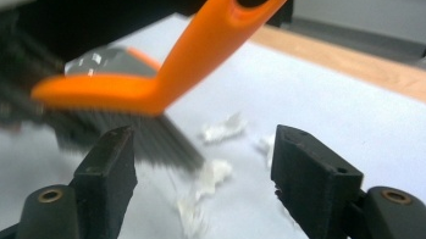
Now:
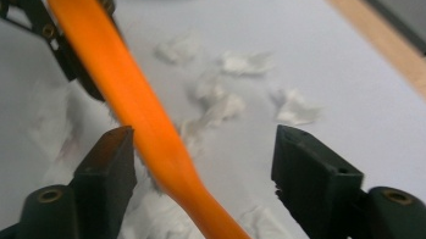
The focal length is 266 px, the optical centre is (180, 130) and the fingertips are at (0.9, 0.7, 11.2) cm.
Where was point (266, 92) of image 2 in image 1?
[251, 146]
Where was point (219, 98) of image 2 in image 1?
[203, 167]
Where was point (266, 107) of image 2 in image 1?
[255, 160]
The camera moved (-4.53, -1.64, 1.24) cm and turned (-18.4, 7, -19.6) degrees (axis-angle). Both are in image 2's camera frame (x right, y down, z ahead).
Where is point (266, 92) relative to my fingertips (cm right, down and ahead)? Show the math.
In image 1: (251, 146)
Lens distortion: small
Without the rotation = (251, 146) rotated by (18.4, -7, 19.6) degrees = (224, 79)
Parallax in x = 224 - 266 = -42 px
Pixels from centre = 224 - 180 = 44 px
Depth = (focal length × move right - pixels from centre × move ahead) / parallax = (266 × (-4.53) - 44 × 1.24) / (-42) = (-1204.98 - 54.56) / (-42) = -1259.54 / (-42) = 30.0 cm
Right of the camera = (x - centre x) × depth / focal length = (266 - 180) × 30.0 / 266 = 9.7 cm
Down from the camera = (y - centre y) × depth / focal length = (92 - 130) × 30.0 / 266 = -4.3 cm
Offset = (right, down, depth) - fingertips = (9.7, -4.3, 30.0) - (0.9, 0.7, 11.2) = (8.8, -5.0, 18.8) cm
Between the fingers? no
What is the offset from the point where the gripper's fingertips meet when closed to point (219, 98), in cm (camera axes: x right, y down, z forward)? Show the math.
In image 1: (203, 167)
Lens distortion: small
Without the rotation = (203, 167) rotated by (18.4, -7, 19.6) degrees = (172, 82)
Parallax in x = 172 - 219 = -47 px
Pixels from centre = 172 - 180 = -8 px
Depth = (focal length × move right - pixels from centre × move ahead) / parallax = (266 × (-4.53) - (-8) × 1.24) / (-47) = (-1204.98 - (-9.92)) / (-47) = -1195.06 / (-47) = 25.4 cm
Right of the camera = (x - centre x) × depth / focal length = (219 - 180) × 25.4 / 266 = 3.7 cm
Down from the camera = (y - centre y) × depth / focal length = (98 - 130) × 25.4 / 266 = -3.1 cm
Offset = (right, down, depth) - fingertips = (3.7, -3.1, 25.4) - (0.9, 0.7, 11.2) = (2.8, -3.8, 14.2) cm
Between the fingers? no
